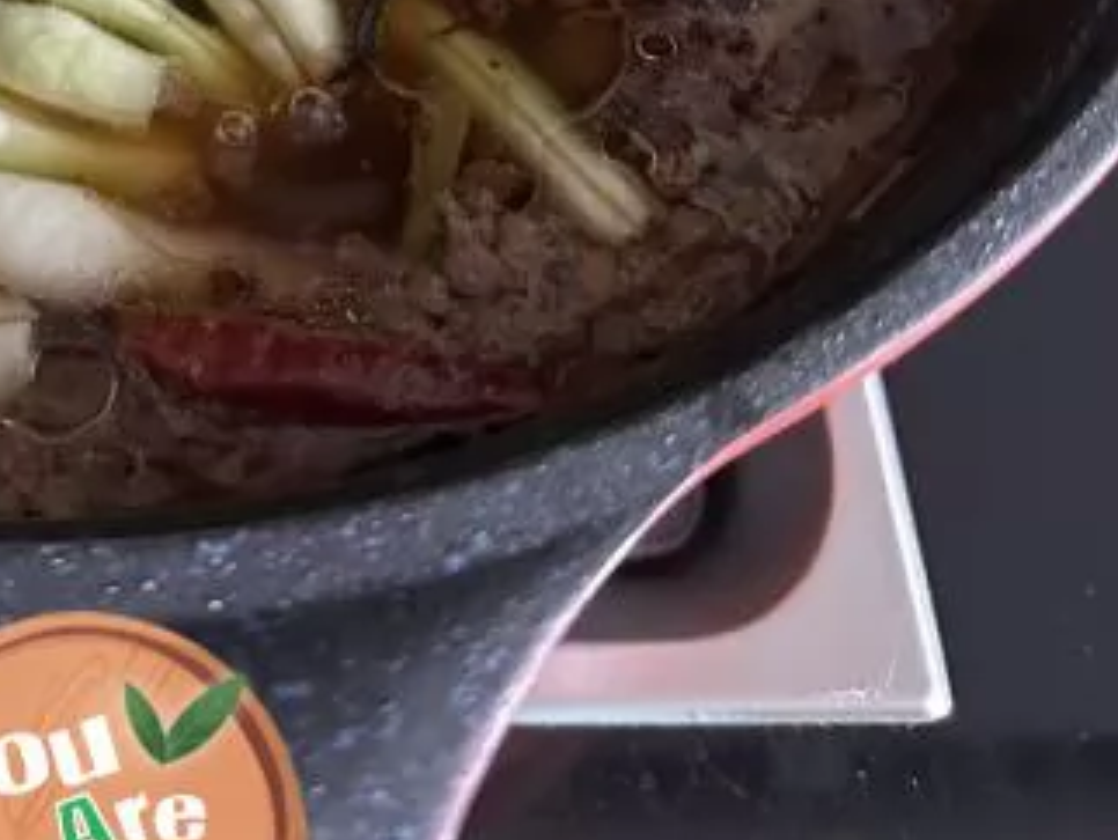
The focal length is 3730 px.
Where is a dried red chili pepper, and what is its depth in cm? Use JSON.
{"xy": [324, 373], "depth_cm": 47.9}
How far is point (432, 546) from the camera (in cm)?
41.9
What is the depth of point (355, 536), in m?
0.42
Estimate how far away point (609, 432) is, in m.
0.42
